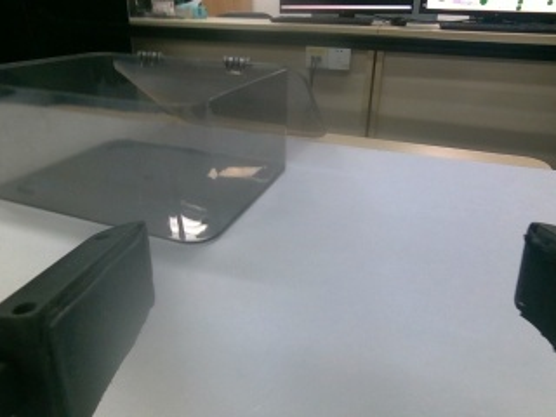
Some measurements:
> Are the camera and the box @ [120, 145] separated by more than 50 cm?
No.
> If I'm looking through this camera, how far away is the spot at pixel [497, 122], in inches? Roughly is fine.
About 54 in.
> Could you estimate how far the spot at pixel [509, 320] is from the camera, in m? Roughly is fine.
About 0.20 m.
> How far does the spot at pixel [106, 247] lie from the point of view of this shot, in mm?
About 78 mm.
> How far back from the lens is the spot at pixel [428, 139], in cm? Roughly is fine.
About 148 cm.
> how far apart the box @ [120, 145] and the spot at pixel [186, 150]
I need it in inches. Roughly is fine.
About 2 in.
